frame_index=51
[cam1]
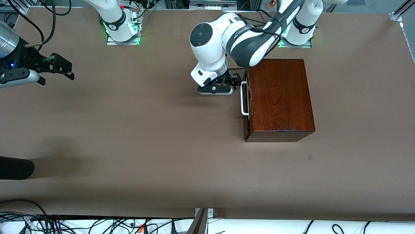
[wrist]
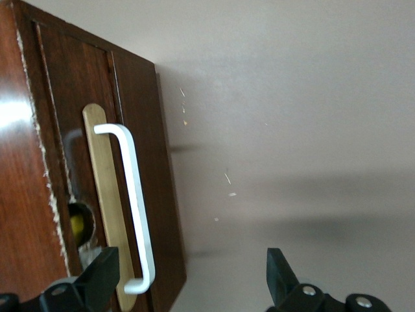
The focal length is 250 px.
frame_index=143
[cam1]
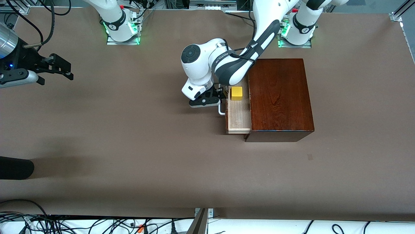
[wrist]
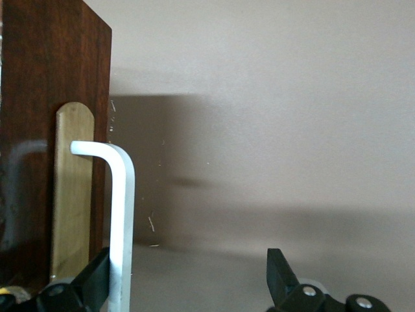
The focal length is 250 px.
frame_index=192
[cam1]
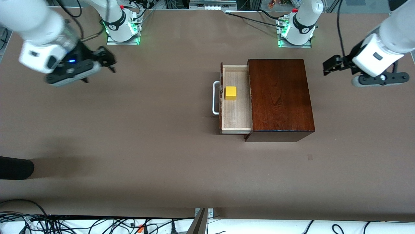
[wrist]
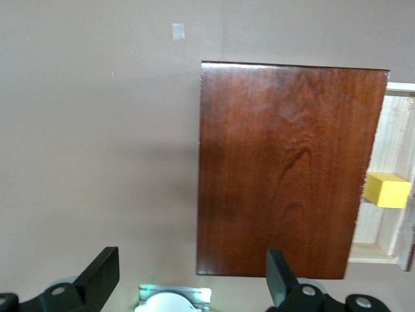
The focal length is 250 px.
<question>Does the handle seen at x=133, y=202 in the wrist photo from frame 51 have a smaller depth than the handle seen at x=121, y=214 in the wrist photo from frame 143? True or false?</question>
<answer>False.</answer>
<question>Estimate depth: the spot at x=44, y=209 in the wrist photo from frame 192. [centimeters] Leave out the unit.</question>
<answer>62.8</answer>
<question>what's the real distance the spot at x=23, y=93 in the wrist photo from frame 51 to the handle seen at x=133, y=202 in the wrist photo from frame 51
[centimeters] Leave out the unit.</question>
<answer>11.8</answer>
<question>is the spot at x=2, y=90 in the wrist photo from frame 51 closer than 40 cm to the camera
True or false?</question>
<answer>True.</answer>
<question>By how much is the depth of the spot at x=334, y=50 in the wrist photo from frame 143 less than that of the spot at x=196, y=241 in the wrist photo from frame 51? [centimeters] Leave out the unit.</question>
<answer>15.4</answer>
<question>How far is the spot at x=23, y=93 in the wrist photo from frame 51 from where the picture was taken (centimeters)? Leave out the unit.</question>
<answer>17.8</answer>
